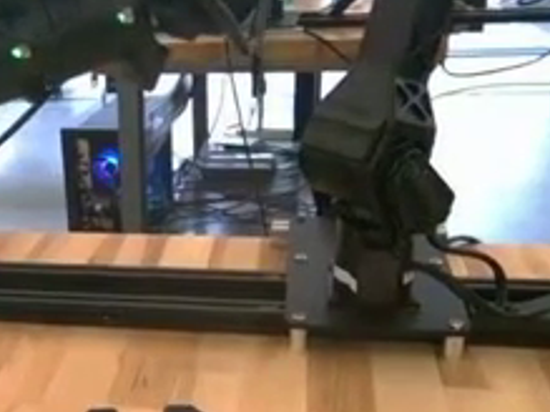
Prompt: How far off is the point at 267,159 from whoever took this picture (metres)?
Response: 3.13 metres

Prompt: How far off is the point at 202,94 from whoever took this picture (metres)?
Response: 3.08 metres

Prompt: How far off is the point at 410,177 from whoever took this picture (metres)?
Response: 0.59 metres

Prompt: How far off is the point at 159,104 from whoever took this picture (metres)?
Response: 2.59 metres

Prompt: How far off is the point at 254,146 from whoever took this picture (metres)?
Response: 3.22 metres

